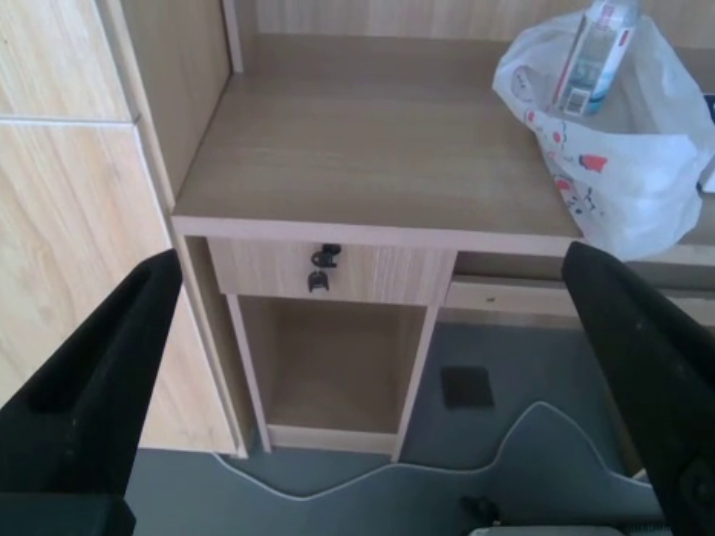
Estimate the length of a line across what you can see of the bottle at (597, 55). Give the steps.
Real span ~ 5.1 cm
Opposite edges: (573, 46), (619, 63)
Span in the image = sqrt((619 - 573)**2 + (63 - 46)**2) = 49 px
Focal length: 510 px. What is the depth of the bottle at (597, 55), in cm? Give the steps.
Distance = focal length * real span / span in the image = 510 * 5.1 / 49 = 53.1 cm
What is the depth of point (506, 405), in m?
1.054
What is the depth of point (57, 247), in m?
0.550
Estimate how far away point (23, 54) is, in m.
0.393
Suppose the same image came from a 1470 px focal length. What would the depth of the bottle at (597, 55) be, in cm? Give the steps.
Distance = focal length * real span / span in the image = 1470 * 5.1 / 49 = 153.0 cm
